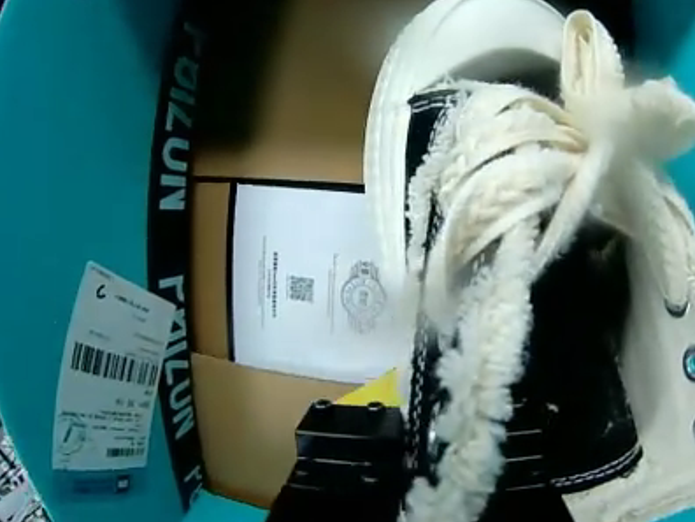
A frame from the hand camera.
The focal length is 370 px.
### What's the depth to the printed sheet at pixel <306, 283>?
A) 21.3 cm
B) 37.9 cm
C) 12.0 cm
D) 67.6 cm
A

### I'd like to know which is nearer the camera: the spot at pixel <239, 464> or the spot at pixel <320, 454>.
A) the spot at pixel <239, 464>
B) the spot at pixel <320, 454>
B

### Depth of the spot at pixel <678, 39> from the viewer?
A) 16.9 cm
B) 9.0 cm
B

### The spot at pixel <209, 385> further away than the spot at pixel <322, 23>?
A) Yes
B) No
A

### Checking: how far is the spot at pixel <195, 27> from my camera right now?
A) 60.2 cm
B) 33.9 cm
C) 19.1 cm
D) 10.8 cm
C

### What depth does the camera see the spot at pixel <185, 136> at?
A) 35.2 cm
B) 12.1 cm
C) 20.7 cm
C

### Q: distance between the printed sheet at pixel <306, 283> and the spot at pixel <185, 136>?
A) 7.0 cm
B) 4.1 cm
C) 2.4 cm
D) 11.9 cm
D

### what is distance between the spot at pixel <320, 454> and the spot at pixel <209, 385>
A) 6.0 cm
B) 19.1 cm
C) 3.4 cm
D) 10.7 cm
B

